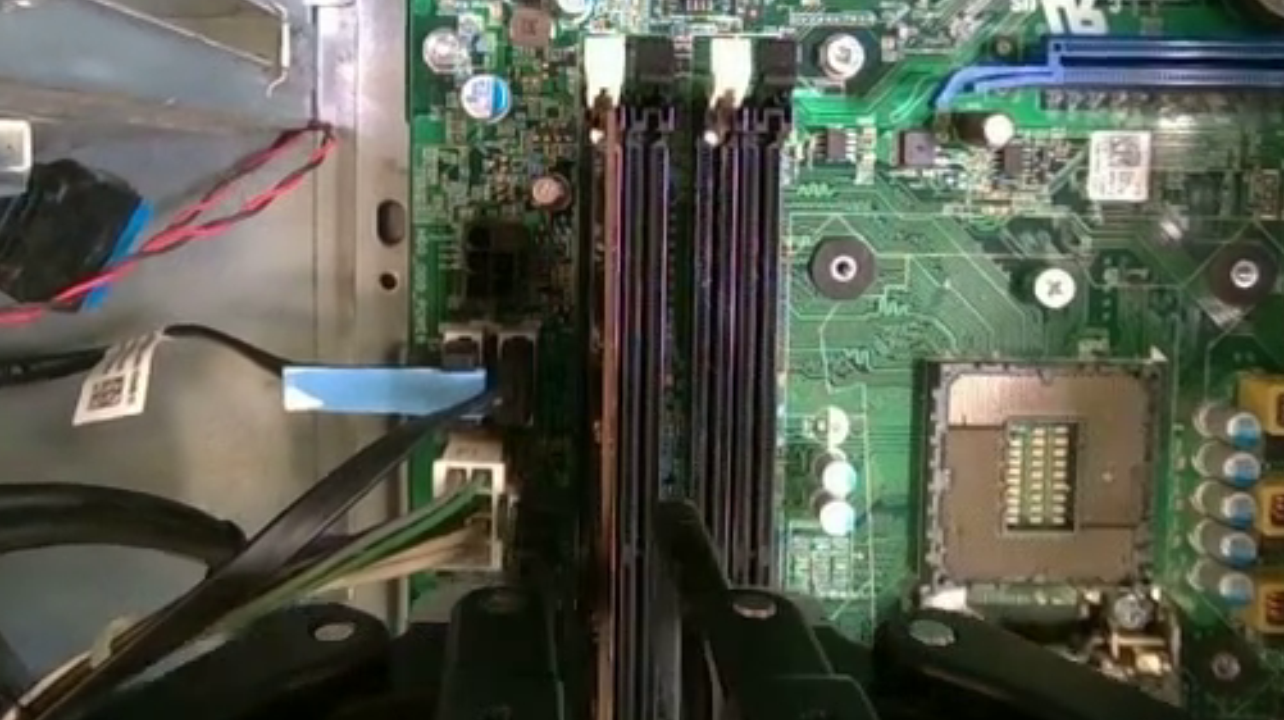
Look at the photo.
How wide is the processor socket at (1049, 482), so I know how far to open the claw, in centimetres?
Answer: 4.2 cm
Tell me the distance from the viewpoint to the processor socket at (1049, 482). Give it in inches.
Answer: 7.5 in
